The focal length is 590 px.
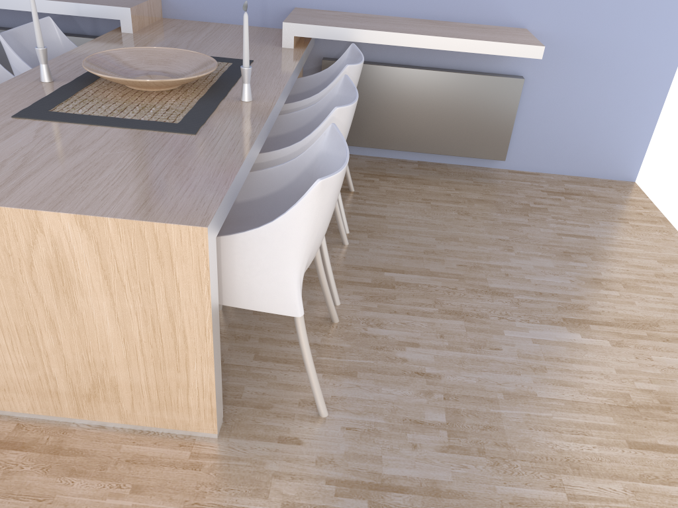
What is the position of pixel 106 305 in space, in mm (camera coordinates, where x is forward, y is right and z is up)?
(1510, -597, -134)

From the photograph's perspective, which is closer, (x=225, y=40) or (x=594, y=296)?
(x=594, y=296)

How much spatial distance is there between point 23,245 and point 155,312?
1.16 feet

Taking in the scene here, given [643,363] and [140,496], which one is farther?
[643,363]

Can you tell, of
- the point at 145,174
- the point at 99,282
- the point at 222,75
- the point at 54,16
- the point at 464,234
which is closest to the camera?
the point at 99,282

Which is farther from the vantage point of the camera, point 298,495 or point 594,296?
point 594,296

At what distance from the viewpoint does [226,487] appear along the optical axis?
1.60m

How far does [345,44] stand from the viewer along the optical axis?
3.38 metres

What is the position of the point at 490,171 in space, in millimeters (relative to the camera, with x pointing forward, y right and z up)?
(3656, 946, 513)

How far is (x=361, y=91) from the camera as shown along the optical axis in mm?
3438

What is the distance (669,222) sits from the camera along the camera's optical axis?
10.6 feet

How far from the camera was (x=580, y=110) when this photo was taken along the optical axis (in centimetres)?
348

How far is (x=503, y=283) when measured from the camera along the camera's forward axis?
2.58m

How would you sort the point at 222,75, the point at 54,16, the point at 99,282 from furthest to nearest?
the point at 54,16 → the point at 222,75 → the point at 99,282

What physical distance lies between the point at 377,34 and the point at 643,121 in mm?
1750

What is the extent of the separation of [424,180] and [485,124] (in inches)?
19.7

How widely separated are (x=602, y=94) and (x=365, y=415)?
8.46 ft

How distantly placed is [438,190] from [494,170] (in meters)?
0.54

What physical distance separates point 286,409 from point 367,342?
1.45 ft

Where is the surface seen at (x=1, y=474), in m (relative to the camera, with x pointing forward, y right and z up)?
(1.59, -0.91, -0.60)

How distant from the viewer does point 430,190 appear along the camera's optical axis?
335 centimetres

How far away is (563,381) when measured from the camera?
6.77 ft

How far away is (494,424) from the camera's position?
73.7 inches
